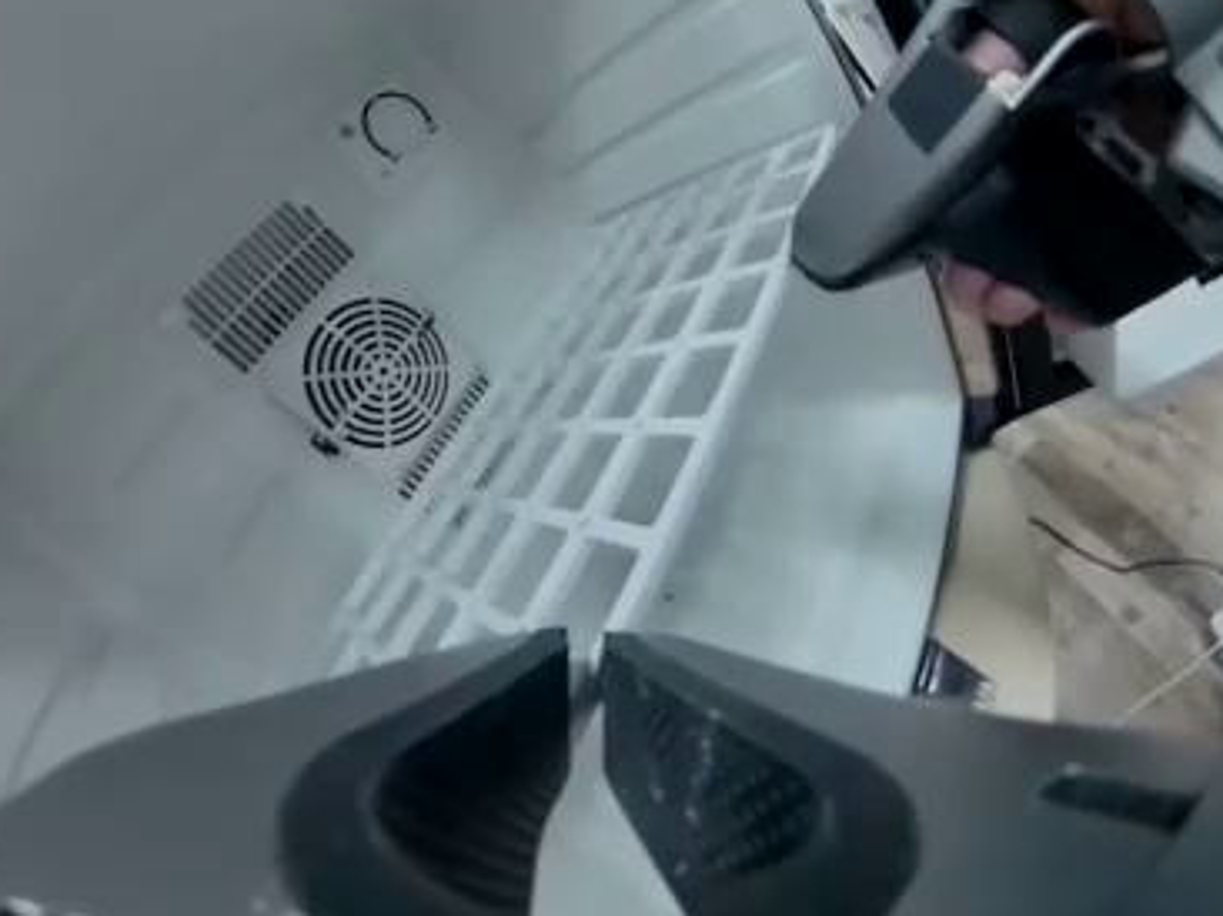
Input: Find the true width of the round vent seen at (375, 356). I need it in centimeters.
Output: Best guess: 7.8cm.
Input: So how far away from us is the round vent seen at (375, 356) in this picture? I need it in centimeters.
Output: 26.0cm from the camera.
